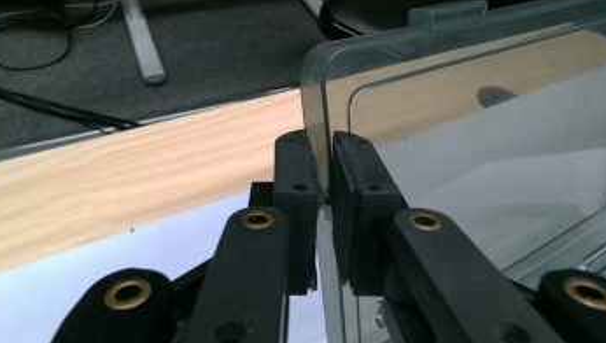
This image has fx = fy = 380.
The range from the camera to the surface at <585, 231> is 20.9 centimetres.
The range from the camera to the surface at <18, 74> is 114.6 centimetres.
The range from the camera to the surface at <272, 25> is 152.5 centimetres.
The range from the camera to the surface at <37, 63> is 118.6 centimetres.
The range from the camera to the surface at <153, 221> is 21.9 centimetres.
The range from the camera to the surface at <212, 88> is 124.7 centimetres.
